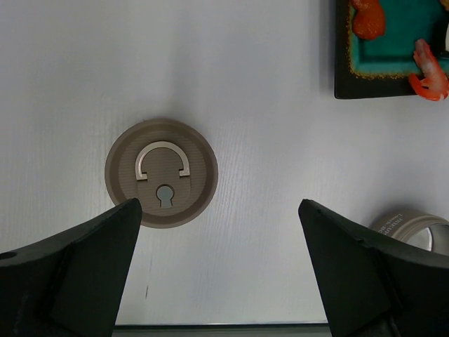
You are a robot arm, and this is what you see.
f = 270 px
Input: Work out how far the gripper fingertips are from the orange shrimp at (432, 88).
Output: approx. 307 millimetres
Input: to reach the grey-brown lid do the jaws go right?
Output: no
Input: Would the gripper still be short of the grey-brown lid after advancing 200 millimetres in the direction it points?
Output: no
